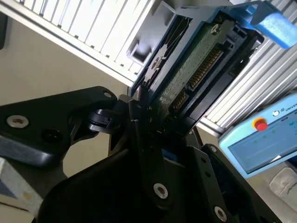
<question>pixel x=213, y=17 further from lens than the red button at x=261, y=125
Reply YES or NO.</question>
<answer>NO</answer>
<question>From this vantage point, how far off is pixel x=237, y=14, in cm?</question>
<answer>I'd estimate 9.2 centimeters.</answer>
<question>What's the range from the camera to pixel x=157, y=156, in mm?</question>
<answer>Maybe 85 millimeters.</answer>
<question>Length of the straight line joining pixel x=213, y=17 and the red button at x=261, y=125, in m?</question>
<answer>~0.472 meters</answer>
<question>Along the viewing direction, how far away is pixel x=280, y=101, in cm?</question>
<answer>The camera is 47.6 centimeters from pixel x=280, y=101.</answer>
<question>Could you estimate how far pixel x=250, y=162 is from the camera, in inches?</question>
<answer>Estimated at 22.9 inches.</answer>
